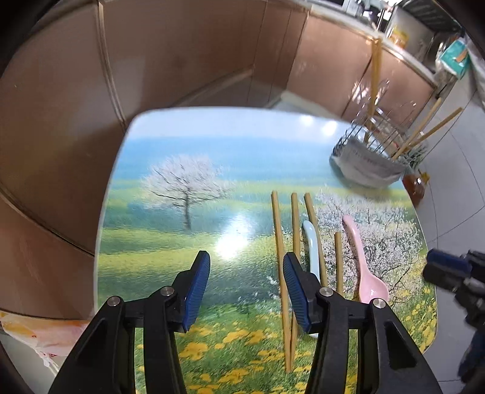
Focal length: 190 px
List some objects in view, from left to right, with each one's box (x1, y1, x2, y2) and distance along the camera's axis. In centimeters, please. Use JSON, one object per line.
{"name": "wooden chopstick", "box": [290, 192, 301, 371], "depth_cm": 23.7}
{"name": "wooden chopstick", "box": [304, 192, 328, 287], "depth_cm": 24.2}
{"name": "wooden chopstick", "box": [334, 231, 344, 296], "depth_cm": 23.1}
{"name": "pink spoon", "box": [342, 215, 389, 303], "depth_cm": 19.2}

